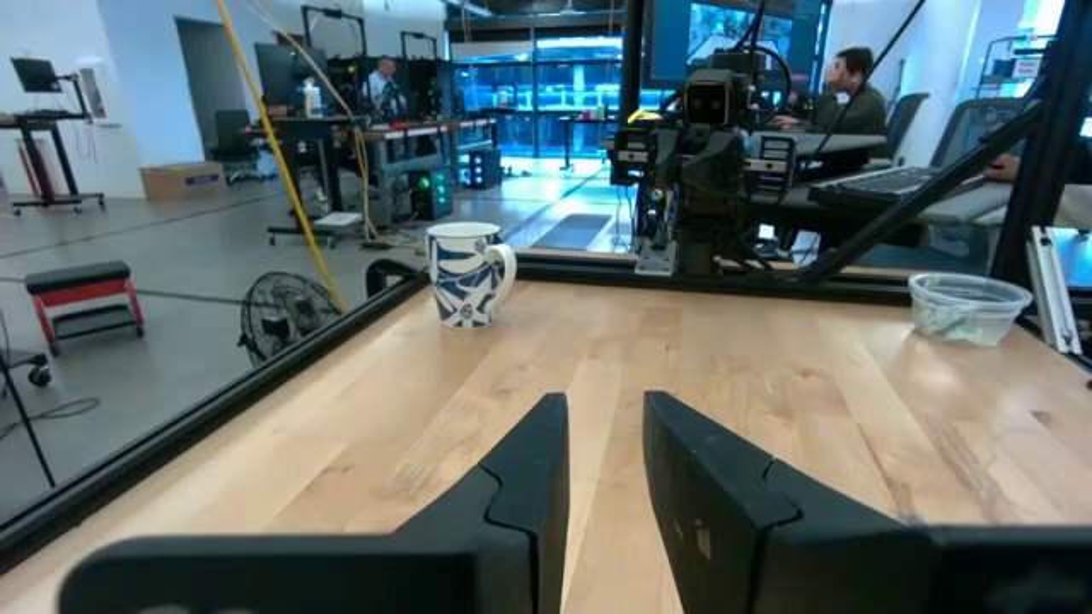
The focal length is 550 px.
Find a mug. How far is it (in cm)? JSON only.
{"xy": [471, 261], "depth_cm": 59.3}
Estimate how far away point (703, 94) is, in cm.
55.6
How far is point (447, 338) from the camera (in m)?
0.602
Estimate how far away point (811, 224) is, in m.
1.159
